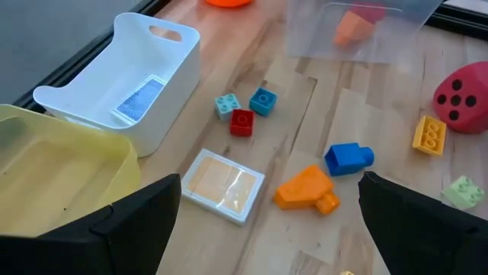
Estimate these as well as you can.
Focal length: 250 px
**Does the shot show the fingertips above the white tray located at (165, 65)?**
No

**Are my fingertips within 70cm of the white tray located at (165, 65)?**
Yes

